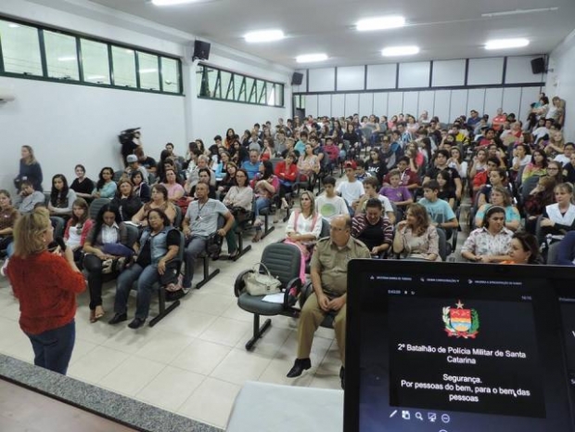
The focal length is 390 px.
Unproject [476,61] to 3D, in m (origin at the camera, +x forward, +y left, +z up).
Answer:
(13.57, -6.50, 5.30)

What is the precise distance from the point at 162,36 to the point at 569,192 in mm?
8348

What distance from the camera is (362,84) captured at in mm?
15258

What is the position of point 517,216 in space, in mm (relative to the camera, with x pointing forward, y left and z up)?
(4512, -2638, 0)

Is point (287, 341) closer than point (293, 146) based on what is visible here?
Yes

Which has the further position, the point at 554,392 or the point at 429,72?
the point at 429,72

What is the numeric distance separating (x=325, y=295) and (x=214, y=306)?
62.0 inches

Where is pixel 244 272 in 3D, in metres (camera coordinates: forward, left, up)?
(3.59, 0.39, -0.52)

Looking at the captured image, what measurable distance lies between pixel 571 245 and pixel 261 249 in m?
3.77

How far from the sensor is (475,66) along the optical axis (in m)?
13.6

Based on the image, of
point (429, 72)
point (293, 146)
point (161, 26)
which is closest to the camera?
point (161, 26)

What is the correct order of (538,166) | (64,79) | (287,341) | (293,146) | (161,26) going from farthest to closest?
(293,146) → (161,26) → (64,79) → (538,166) → (287,341)

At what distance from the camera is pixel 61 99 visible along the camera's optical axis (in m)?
7.08

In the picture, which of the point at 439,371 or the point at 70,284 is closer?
the point at 439,371

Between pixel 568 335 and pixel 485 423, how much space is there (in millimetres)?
189

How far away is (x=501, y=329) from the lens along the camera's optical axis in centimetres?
63

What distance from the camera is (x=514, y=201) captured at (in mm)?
5113

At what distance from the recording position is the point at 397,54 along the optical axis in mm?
12297

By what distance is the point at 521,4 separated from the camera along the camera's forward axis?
695 centimetres

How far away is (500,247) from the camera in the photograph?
374 centimetres

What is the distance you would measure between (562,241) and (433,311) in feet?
12.3

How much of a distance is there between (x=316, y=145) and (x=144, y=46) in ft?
14.4

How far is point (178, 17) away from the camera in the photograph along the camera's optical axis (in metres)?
7.76
